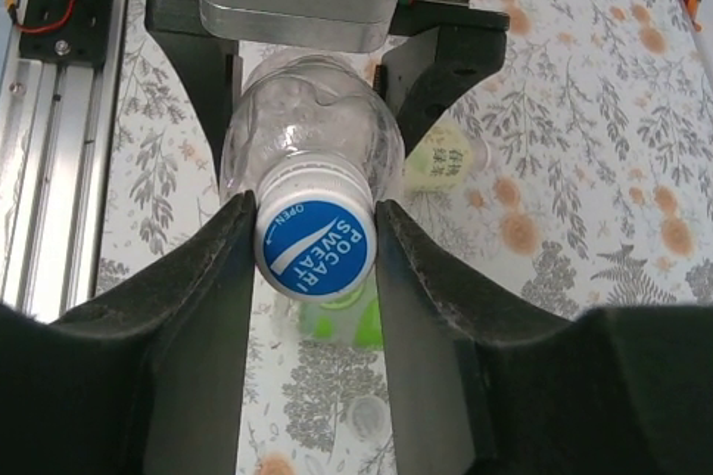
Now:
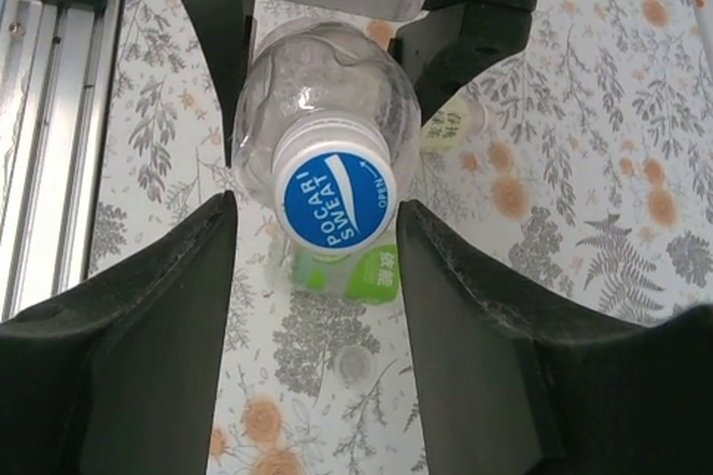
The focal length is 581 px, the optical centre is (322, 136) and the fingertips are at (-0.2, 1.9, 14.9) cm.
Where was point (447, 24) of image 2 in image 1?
[423, 49]
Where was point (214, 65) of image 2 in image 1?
[198, 106]
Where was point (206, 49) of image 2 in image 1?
[190, 91]
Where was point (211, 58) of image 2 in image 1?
[195, 99]
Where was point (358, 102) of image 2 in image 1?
[341, 139]
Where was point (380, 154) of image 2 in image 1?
[364, 190]
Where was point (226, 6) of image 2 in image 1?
[204, 48]
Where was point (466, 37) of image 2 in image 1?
[442, 60]
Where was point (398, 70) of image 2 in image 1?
[379, 103]
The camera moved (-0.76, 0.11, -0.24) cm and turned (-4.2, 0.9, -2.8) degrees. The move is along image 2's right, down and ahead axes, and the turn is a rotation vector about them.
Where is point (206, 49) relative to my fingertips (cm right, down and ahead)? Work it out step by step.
Same point in image 1: (190, 91)
Lens distortion: small
With the camera's turn undone = (190, 91) rotated by (4.2, -0.9, 2.8) degrees = (183, 41)
Disparity in x = 183 − 206 = -23 px
Pixels from centre = 183 − 322 = -139 px
Depth = (focal length × move right − pixels from centre × move ahead) ÷ disparity = (581 × (-0.76) − (-139) × (-0.24)) ÷ (-23) = (-441.56 − 33.36) ÷ (-23) = -474.92 ÷ (-23) = 20.6 cm
Right of the camera = (x − centre x) × depth ÷ focal length = (206 − 322) × 20.6 ÷ 581 = -4.1 cm
Down from the camera = (y − centre y) × depth ÷ focal length = (49 − 136) × 20.6 ÷ 581 = -3.1 cm
From the fingertips = (right, down, depth) − fingertips = (-4.1, -3.1, 20.6) − (-0.2, 1.9, 14.9) = (-3.9, -5.0, 5.7) cm
Between the fingers? no
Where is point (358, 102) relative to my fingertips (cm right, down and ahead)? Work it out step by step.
Same point in image 1: (341, 139)
Lens distortion: small
With the camera's turn undone = (341, 139) rotated by (4.2, -0.9, 2.8) degrees = (333, 97)
Disparity in x = 333 − 358 = -25 px
Pixels from centre = 333 − 322 = 11 px
Depth = (focal length × move right − pixels from centre × move ahead) ÷ disparity = (581 × (-0.76) − 11 × (-0.24)) ÷ (-25) = (-441.56 − (-2.64)) ÷ (-25) = -438.92 ÷ (-25) = 17.6 cm
Right of the camera = (x − centre x) × depth ÷ focal length = (358 − 322) × 17.6 ÷ 581 = 1.1 cm
Down from the camera = (y − centre y) × depth ÷ focal length = (102 − 136) × 17.6 ÷ 581 = -1.0 cm
From the fingertips = (right, down, depth) − fingertips = (1.1, -1.0, 17.6) − (-0.2, 1.9, 14.9) = (1.3, -2.9, 2.7) cm
Between the fingers? no
